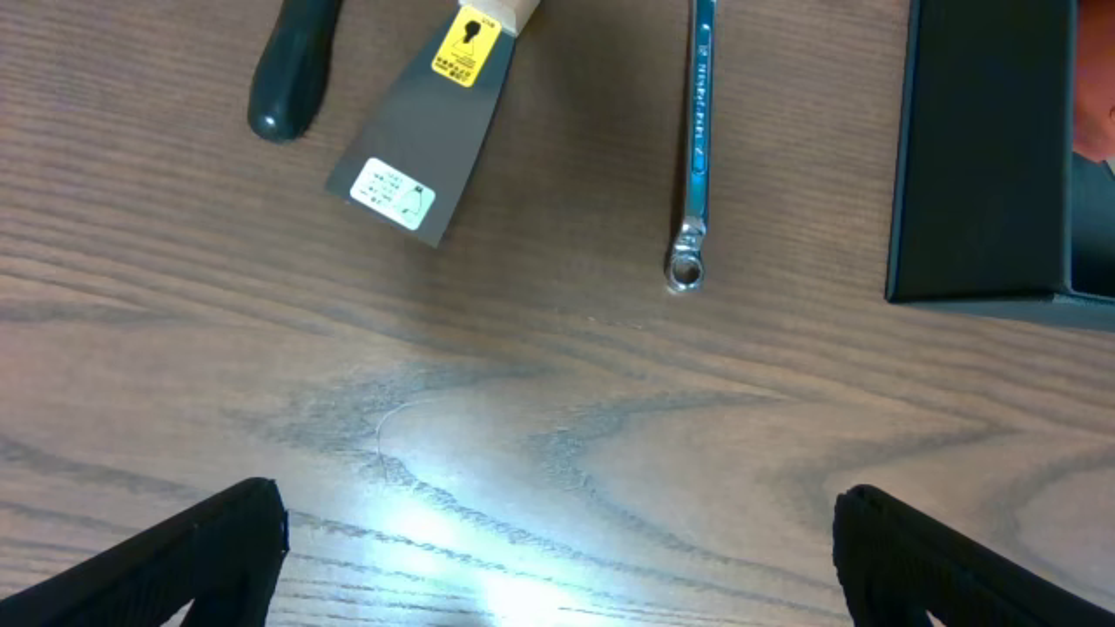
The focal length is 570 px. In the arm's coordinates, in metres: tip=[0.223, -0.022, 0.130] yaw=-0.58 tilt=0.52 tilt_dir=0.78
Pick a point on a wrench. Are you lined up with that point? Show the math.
Wrench: at (699, 141)
Where the gripper would land: (518, 411)
Offset right in the picture ≈ 0.073 m
Offset up in the picture ≈ 0.113 m
Picture right, in the arm's axes = (cos(yaw), sin(yaw)) = (cos(-0.58), sin(-0.58)) = (0.836, -0.548)
Picture up, in the arm's axes = (-sin(yaw), cos(yaw)) = (0.548, 0.836)
Move = offset right × picture right + offset up × picture up = 0.073 × (0.836, -0.548) + 0.113 × (0.548, 0.836) = (0.123, 0.054) m
New position = tip + move = (0.223, -0.022) + (0.123, 0.054) = (0.346, 0.032) m
Length of the move = √(0.123² + 0.054²) = 0.134 m
Lined up (within 0.02 m)? 0.134 ≥ 0.02, so no
